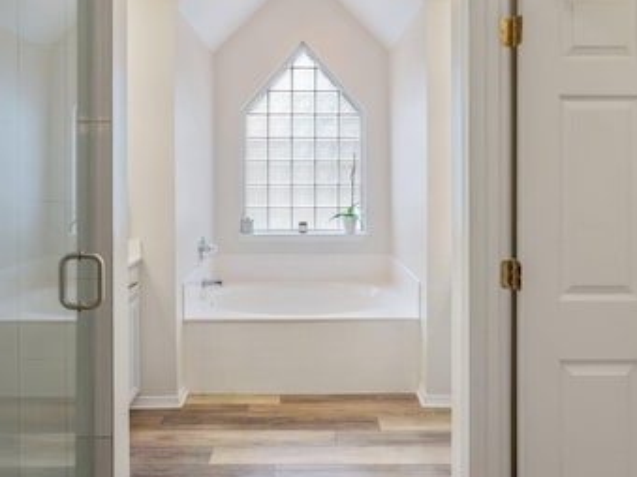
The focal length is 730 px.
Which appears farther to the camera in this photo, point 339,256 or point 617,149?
point 339,256

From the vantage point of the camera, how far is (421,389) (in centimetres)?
424

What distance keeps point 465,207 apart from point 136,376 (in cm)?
255

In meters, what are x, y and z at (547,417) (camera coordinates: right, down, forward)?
(0.65, 0.51, 2.14)

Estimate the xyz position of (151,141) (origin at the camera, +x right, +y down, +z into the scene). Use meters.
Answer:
(-0.96, -0.56, 4.14)

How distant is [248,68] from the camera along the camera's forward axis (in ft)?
18.7

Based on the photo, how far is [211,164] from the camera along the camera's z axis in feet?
18.7

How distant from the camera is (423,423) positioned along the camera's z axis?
389 cm

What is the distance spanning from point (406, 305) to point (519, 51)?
2852 mm

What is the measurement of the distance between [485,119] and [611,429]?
0.96 meters

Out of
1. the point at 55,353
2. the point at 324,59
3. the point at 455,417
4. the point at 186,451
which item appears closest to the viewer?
the point at 55,353

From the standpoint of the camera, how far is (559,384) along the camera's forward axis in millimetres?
2129

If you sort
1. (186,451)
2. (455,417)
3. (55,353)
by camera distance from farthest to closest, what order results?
(186,451) > (455,417) > (55,353)

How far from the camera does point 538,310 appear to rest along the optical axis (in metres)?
2.11

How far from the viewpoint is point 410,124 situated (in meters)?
4.75

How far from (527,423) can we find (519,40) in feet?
3.58

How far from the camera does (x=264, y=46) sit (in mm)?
5672

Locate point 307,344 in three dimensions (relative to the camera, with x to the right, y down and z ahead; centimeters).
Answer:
(-7, 62, 433)

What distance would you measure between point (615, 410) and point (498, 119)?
899 millimetres

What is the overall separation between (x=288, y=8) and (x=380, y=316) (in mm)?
2639

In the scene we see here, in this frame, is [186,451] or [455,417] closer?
[455,417]

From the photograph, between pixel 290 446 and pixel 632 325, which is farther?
pixel 290 446

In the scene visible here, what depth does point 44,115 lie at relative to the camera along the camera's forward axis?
1.83 meters
